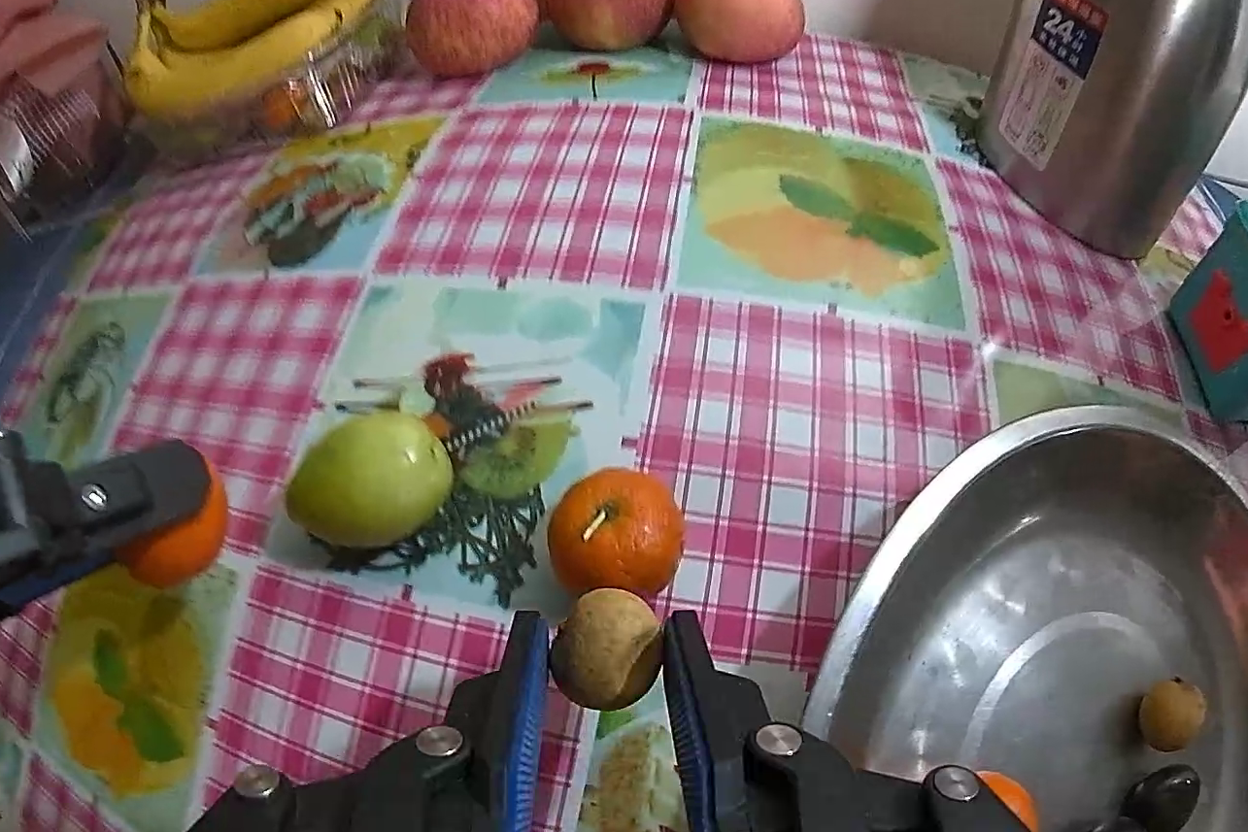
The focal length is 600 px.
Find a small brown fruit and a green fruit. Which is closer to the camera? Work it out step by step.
Small brown fruit: pixel (606, 648), depth: about 11.6 cm
Green fruit: pixel (369, 479), depth: about 15.7 cm
Comparison: 11.6 < 15.7
Closer: small brown fruit
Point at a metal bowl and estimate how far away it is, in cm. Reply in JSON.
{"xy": [1038, 615], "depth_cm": 15.1}
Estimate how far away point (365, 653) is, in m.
0.170
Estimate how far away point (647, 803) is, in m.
0.147
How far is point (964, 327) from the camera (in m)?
0.193
